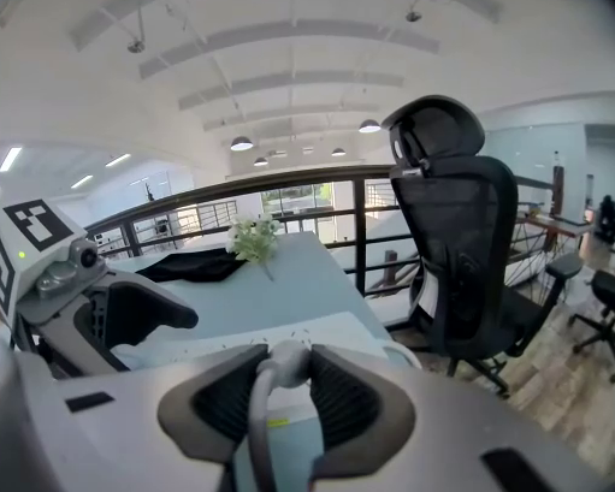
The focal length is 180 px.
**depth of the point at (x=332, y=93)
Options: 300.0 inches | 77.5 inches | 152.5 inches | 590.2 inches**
152.5 inches

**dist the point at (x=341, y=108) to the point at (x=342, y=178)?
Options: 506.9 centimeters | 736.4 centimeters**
506.9 centimeters

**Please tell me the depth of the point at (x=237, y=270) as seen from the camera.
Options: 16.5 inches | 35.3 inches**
16.5 inches

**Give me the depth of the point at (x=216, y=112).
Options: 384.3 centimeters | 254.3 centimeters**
384.3 centimeters

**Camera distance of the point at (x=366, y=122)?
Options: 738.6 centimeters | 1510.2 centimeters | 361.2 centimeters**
361.2 centimeters

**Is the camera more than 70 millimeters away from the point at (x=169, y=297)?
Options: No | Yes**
Yes

